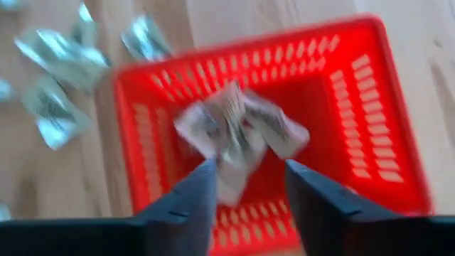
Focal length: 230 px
Seen from the gripper's frame, the fingertips reach the red basket at (320, 68) by moving 5.5 centimeters right, 3.8 centimeters up and 7.6 centimeters forward.
Taken left-right from the claw, the packet at (62, 121) is located 14.2 centimeters left.
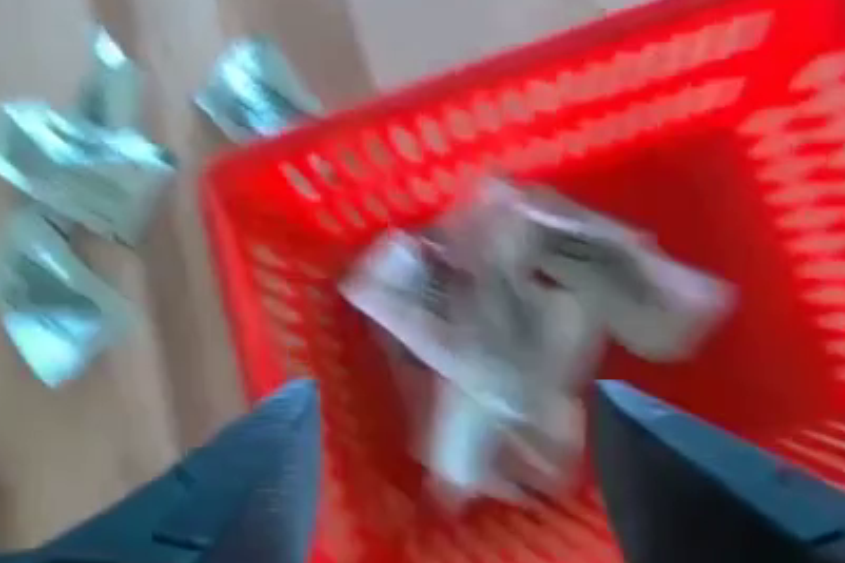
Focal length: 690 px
Seen from the gripper's frame, the fingertips reach the red basket at (713, 114) by moving 7.7 centimeters right, 3.5 centimeters up and 9.6 centimeters forward.
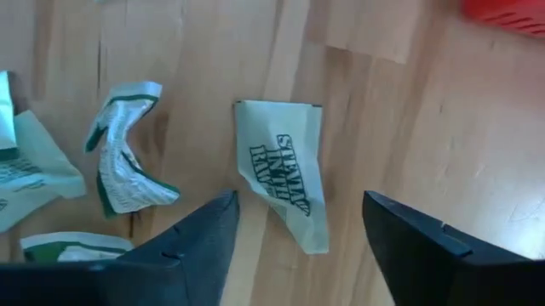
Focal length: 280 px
Seen from the gripper's frame, the fingertips reach the packet at (277, 124) by moving 1.0 centimeters left, 2.9 centimeters up and 0.8 centimeters forward.
